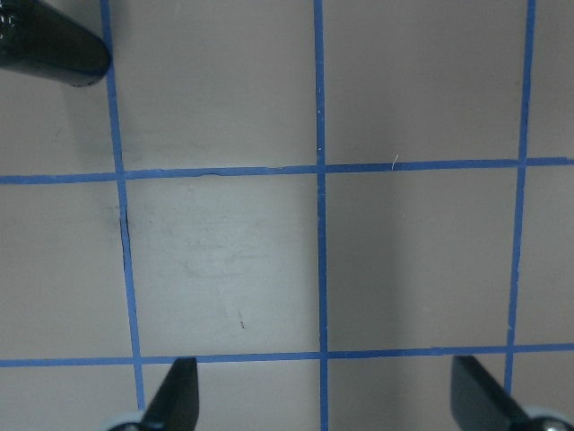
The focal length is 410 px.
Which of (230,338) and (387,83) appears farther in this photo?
(230,338)

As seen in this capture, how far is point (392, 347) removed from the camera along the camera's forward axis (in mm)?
534

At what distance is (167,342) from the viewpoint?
532 mm

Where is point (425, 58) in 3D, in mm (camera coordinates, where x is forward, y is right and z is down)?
(478, 155, -180)

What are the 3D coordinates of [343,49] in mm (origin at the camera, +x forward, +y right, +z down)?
(477, 60, -189)

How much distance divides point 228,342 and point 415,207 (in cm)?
29.1

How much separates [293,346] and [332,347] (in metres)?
0.050

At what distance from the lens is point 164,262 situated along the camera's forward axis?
51.6 cm

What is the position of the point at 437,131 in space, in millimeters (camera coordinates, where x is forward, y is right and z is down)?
(491, 173, -99)

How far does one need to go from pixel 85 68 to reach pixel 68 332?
1.069 feet

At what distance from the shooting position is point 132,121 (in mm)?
489

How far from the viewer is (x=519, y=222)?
509 mm

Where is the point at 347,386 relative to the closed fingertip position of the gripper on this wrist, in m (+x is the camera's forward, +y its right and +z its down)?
(0.382, 0.062, 0.166)

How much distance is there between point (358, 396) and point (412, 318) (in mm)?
127

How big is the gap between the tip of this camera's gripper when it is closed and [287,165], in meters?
0.357

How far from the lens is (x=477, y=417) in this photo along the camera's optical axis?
0.411 ft

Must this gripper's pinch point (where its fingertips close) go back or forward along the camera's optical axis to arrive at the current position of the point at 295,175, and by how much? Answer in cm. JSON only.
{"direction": "forward", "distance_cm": 33.9}

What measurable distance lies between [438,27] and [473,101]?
9.4cm

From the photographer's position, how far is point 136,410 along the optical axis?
0.547 metres

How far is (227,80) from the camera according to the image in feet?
1.581

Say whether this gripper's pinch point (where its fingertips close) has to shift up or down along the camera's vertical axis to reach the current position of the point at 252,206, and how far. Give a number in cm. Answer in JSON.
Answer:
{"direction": "up", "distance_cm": 6.9}

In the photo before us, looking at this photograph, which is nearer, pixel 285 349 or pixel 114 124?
pixel 114 124

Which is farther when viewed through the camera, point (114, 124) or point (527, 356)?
point (527, 356)

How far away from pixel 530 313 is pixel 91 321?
0.559 meters

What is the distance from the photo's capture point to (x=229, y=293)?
522 mm
